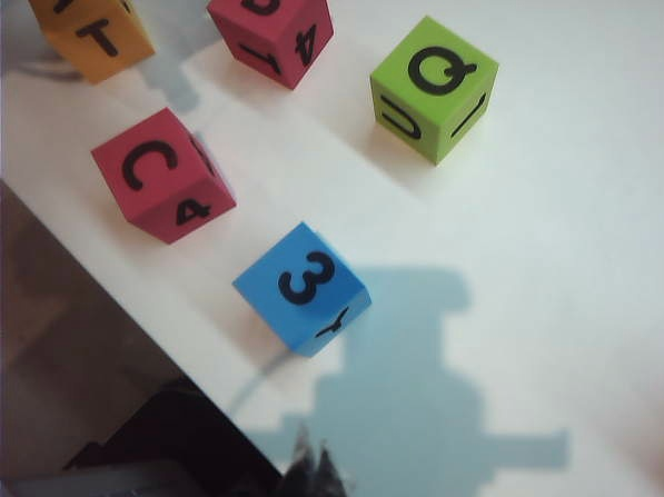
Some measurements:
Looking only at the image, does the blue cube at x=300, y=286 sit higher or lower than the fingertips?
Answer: Higher.
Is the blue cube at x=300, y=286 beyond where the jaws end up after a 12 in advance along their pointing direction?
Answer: No.
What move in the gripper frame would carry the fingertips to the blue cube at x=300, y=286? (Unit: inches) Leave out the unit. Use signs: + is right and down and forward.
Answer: -1.0, 2.5, 6.0
